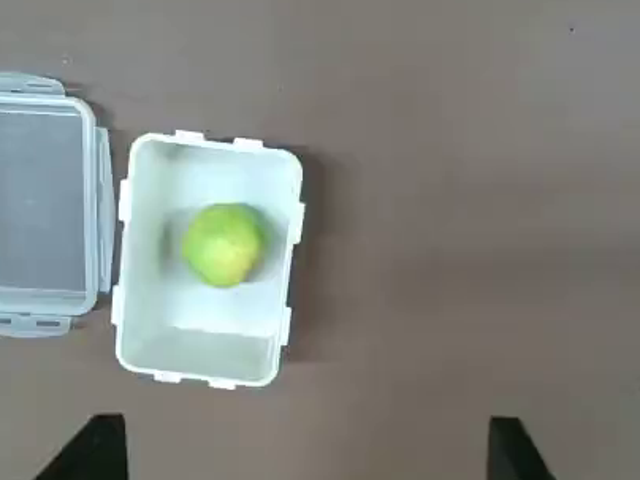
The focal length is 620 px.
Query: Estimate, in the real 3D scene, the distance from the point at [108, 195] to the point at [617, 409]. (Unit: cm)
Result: 60.0 centimetres
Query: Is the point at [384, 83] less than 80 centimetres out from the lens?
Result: Yes
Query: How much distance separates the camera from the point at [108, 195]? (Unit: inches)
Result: 24.9 inches
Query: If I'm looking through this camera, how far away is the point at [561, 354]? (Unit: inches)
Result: 26.3 inches
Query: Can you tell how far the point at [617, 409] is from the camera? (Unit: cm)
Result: 68.0 centimetres
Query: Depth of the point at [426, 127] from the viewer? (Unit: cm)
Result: 62.4 centimetres
